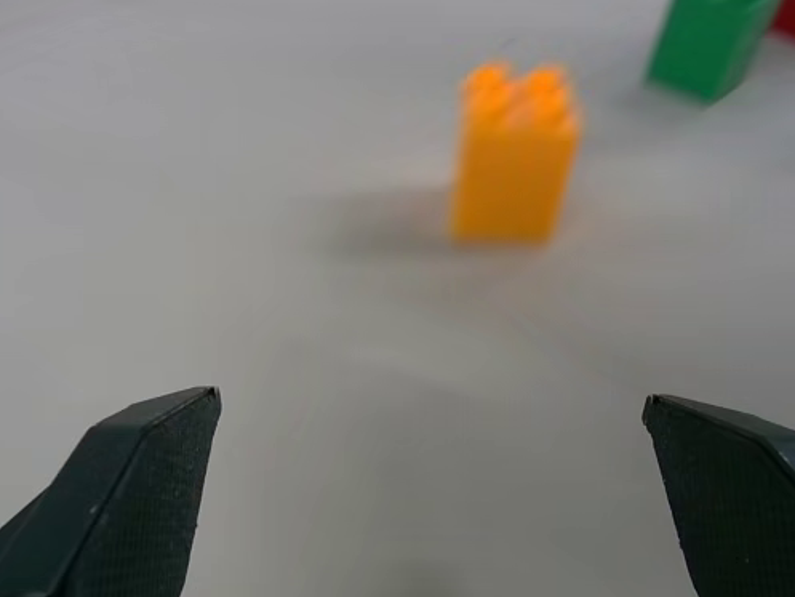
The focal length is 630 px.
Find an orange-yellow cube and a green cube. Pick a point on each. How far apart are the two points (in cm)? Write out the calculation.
Orange-yellow cube: pixel (520, 124), depth: about 17.8 cm
Green cube: pixel (715, 26), depth: about 24.5 cm
Offset in the image plane: about 11.3 cm
Depth offset = 24.5 - 17.8 = 6.7 cm
Distance = sqrt(offset in the image plane^2 + depth offset^2) = sqrt(11.3^2 + 6.7^2) = 13.1 cm
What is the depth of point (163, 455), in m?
0.08
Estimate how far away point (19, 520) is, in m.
0.06
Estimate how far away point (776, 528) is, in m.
0.07
